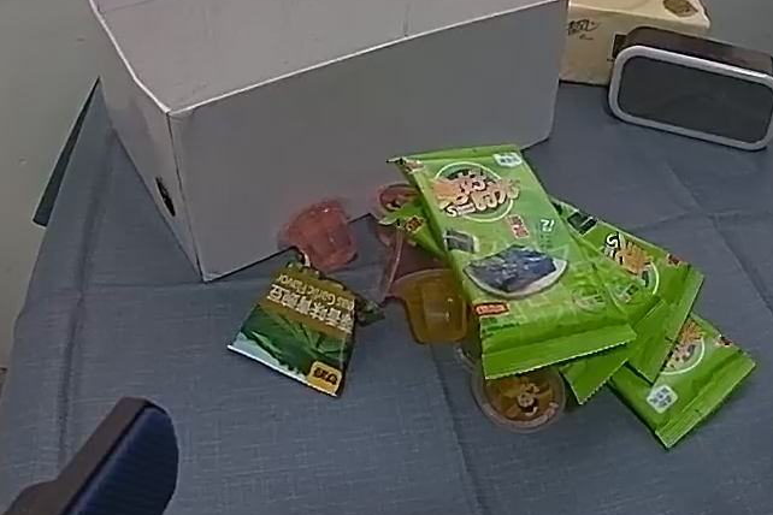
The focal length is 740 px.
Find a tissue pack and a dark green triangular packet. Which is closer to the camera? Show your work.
Tissue pack: at (631, 13), depth: about 59.9 cm
Dark green triangular packet: at (300, 324), depth: about 39.1 cm
Comparison: 39.1 < 59.9
Closer to the camera: dark green triangular packet
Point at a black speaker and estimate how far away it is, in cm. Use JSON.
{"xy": [696, 88], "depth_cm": 56.5}
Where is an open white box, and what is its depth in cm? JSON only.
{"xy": [331, 77], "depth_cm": 40.9}
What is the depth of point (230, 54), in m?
0.573
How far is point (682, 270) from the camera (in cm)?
41.5
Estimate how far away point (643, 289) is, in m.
0.387
